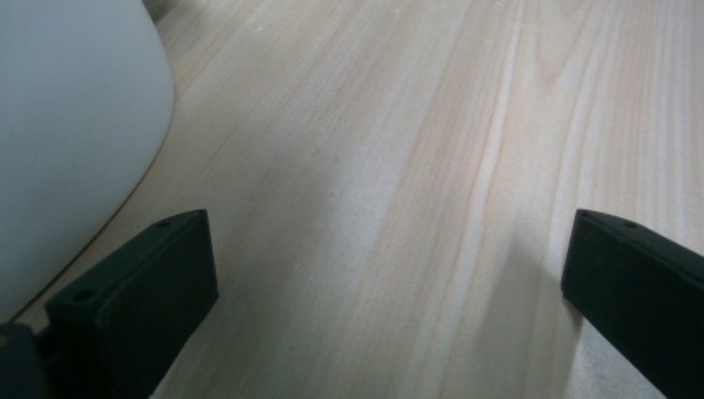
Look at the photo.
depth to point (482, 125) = 12.1 cm
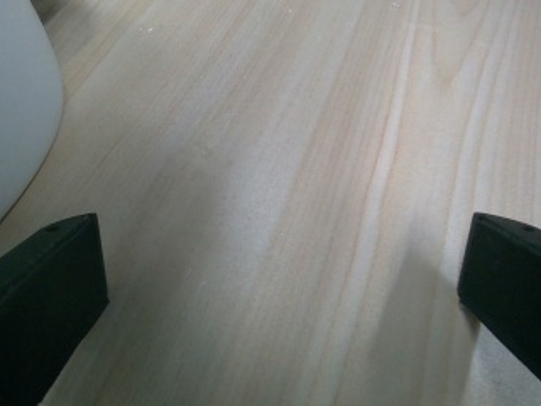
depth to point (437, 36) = 14.8 cm
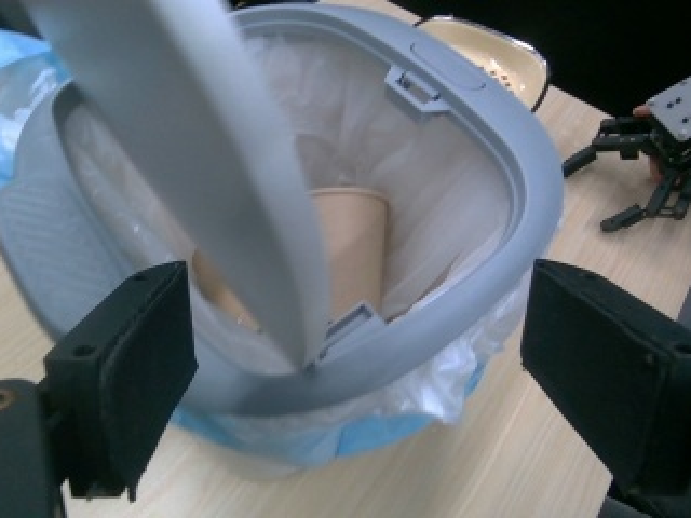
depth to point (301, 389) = 13.8 cm
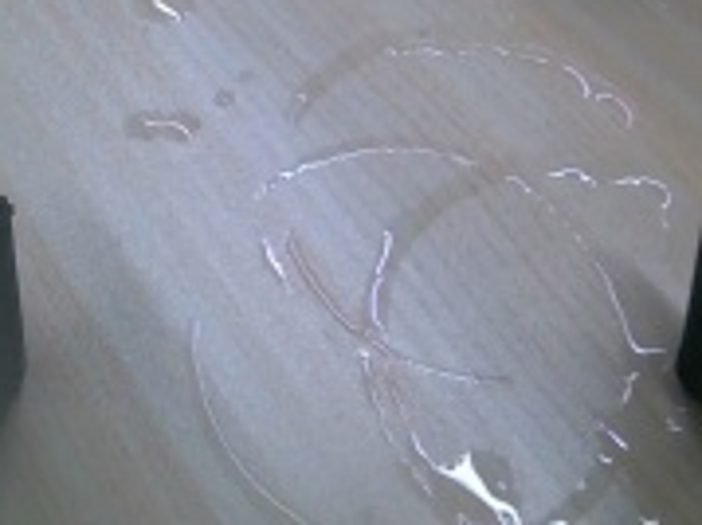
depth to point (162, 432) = 9.9 cm
